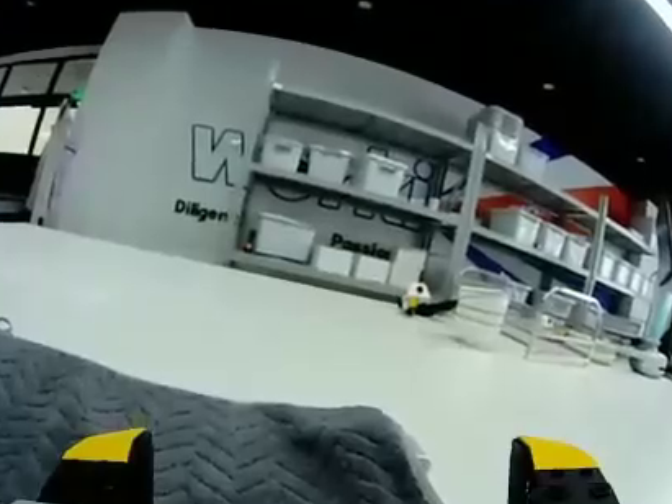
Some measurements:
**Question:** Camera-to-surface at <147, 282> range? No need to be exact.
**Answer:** The camera is 0.6 m from the surface at <147, 282>.

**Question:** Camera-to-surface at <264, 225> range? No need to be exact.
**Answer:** The camera is 2.3 m from the surface at <264, 225>.

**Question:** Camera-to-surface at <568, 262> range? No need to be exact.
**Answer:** The camera is 2.5 m from the surface at <568, 262>.

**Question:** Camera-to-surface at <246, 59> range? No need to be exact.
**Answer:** The camera is 2.5 m from the surface at <246, 59>.

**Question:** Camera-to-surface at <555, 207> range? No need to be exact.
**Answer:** The camera is 2.9 m from the surface at <555, 207>.

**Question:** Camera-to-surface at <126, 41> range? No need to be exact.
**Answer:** The camera is 2.2 m from the surface at <126, 41>.

